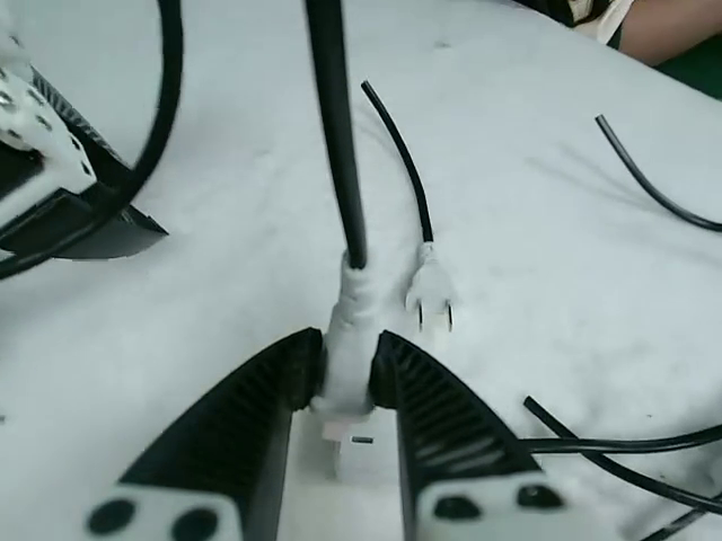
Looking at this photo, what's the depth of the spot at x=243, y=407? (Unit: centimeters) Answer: 10 centimeters
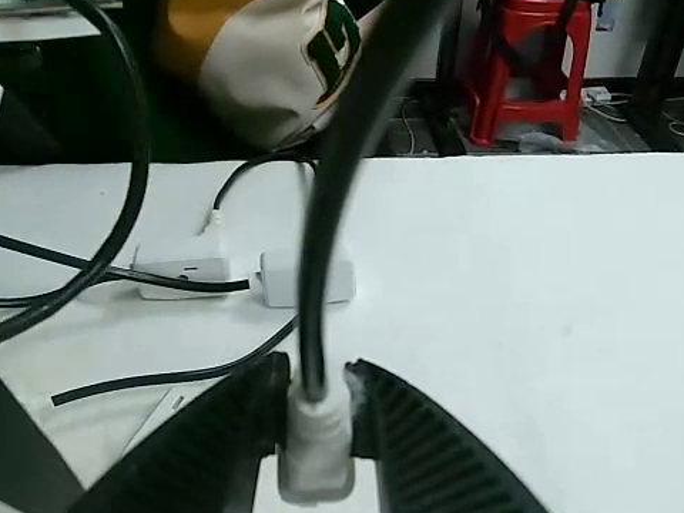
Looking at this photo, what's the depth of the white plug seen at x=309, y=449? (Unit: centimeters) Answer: 12 centimeters
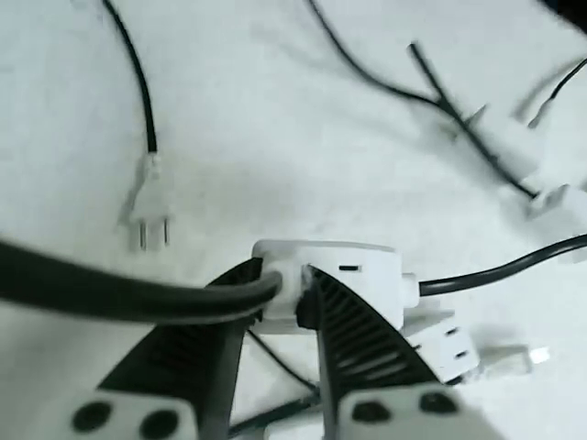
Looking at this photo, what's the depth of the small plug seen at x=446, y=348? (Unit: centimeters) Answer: 22 centimeters
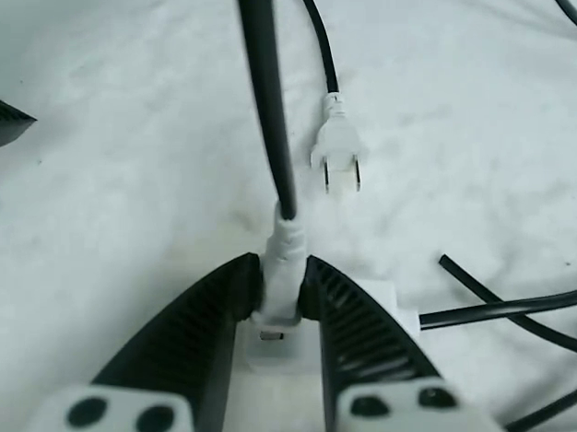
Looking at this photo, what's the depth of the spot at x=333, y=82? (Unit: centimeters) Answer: 20 centimeters
